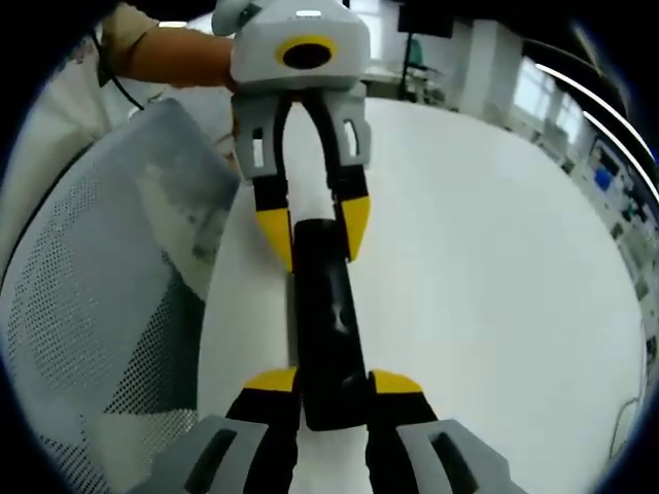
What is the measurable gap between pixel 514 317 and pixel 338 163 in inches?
8.13

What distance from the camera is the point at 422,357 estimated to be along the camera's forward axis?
0.135 meters

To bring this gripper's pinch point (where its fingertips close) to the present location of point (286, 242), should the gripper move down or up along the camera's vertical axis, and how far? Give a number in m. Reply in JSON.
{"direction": "up", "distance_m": 0.070}

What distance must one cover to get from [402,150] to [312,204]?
201mm

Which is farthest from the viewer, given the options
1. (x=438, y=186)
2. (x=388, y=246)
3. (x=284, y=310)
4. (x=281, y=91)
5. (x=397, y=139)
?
(x=397, y=139)

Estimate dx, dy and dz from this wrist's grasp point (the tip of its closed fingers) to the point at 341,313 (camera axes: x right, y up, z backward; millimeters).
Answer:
(-5, 25, -1)

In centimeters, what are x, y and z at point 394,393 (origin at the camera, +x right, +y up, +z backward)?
(2.7, -5.5, -7.8)

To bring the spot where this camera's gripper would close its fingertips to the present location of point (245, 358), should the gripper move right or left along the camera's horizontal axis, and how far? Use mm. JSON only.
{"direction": "left", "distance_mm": 71}

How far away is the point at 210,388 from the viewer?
118 millimetres

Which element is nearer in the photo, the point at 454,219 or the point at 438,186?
the point at 454,219

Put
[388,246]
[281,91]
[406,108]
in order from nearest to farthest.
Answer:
[281,91]
[388,246]
[406,108]

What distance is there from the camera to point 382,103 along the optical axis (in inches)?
20.50

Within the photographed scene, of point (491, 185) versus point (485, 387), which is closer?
point (485, 387)

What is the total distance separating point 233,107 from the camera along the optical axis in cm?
10.7

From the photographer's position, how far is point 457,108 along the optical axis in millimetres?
2611

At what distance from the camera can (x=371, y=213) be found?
0.217m

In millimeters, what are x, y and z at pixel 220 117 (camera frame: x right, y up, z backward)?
(-456, 602, -668)

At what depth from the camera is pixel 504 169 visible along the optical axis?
0.319m

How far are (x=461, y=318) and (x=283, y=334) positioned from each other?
0.459 ft

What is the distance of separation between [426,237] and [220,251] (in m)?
0.199

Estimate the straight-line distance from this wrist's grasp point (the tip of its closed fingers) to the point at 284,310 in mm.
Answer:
57

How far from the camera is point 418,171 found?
27.2cm

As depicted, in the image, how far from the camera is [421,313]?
155 mm

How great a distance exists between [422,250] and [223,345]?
0.609 feet

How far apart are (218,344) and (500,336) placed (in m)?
0.230

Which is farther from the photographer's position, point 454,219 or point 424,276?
point 454,219

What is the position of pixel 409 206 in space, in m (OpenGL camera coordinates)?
(0.087, 0.063, -0.225)
